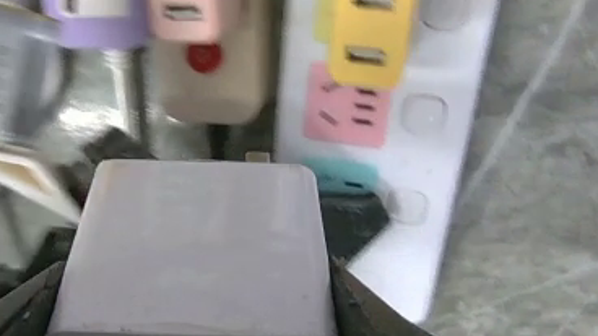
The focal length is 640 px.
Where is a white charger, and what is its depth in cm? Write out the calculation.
Position in the image: (195, 312)
Opposite edges: (58, 290), (329, 296)
Size in the image = sqrt((329 - 58)^2 + (296 - 290)^2) = 271 px
True size ≈ 5.4 cm
Distance from the camera = focal length * true size / size in the image = 640 * 5.4 / 271 = 12.8 cm
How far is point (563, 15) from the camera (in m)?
0.25
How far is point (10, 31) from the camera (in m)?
0.19
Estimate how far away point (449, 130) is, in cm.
25.5
